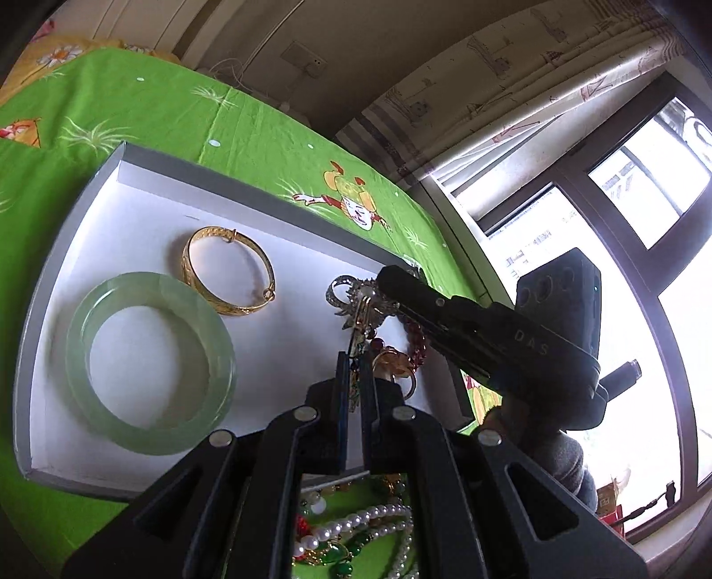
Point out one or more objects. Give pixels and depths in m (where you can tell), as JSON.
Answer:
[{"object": "green sheet", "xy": [134, 112]}, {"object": "white tray", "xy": [134, 187], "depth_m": 0.120}]

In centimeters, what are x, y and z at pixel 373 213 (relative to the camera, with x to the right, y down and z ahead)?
(2.6, -11.3, 37.6)

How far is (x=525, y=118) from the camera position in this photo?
50.1 cm

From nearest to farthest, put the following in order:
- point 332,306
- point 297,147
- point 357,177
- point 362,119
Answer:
1. point 332,306
2. point 297,147
3. point 357,177
4. point 362,119

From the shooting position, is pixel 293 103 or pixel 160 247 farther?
pixel 293 103

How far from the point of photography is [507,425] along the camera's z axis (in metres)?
0.13

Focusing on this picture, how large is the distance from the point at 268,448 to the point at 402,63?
124.4 cm

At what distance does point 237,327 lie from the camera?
0.456 feet

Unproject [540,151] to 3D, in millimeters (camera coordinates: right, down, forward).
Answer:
(663, -507, 717)

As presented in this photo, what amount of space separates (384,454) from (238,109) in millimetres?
389

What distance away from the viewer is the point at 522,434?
120 mm

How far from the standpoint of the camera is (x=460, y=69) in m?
0.62

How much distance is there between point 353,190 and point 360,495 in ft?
1.19

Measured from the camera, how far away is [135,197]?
0.12m

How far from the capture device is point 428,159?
2.157 ft

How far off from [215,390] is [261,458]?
0.05 metres

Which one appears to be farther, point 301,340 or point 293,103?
point 293,103

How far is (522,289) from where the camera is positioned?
0.642ft
